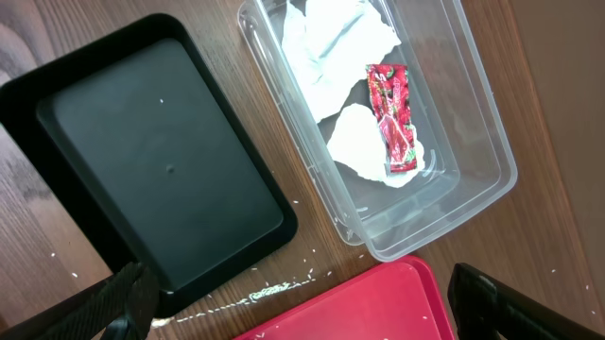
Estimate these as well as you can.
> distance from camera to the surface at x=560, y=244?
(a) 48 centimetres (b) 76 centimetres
a
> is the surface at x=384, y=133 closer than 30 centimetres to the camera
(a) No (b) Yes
a
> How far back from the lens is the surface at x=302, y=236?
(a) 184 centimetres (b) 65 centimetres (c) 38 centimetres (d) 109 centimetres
c
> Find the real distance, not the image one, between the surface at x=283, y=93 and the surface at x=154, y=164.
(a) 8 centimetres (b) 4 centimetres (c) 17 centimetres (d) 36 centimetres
c
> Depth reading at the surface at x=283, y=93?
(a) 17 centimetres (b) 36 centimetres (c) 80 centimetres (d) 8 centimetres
b
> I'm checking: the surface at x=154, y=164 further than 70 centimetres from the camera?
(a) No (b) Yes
a
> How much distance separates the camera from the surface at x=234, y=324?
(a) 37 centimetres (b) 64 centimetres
a
